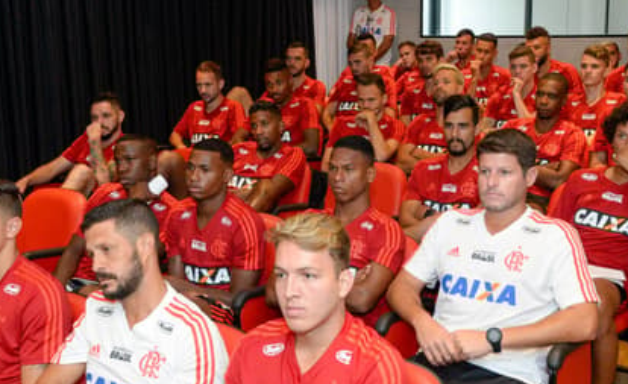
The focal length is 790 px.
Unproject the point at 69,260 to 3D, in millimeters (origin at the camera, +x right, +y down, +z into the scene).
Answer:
(-1107, 310, 3609)

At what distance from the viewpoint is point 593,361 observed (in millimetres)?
2919

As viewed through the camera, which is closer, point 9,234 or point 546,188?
point 9,234

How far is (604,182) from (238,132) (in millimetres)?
2960

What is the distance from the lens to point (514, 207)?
101 inches

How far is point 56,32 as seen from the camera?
679cm

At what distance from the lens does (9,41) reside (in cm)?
648

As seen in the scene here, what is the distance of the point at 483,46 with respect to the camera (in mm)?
6645

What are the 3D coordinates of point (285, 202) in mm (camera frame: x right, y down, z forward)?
(-169, 65, 4804)

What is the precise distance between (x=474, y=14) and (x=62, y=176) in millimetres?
5364

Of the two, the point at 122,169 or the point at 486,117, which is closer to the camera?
the point at 122,169

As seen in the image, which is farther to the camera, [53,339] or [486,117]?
[486,117]

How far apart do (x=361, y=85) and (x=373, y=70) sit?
185 cm

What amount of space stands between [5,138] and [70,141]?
0.59 m

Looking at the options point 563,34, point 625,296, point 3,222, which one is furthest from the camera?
point 563,34

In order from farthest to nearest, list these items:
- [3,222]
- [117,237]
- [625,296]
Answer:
[625,296] → [3,222] → [117,237]

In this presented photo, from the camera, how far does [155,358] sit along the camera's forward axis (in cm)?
201

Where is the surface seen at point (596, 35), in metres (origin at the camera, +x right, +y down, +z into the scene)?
(2.95, -1.63, 8.10)

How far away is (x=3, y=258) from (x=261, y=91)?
6.54 metres

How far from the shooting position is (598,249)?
330 cm

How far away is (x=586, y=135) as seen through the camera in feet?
15.8

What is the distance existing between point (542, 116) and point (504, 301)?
235cm

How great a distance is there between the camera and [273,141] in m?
4.85
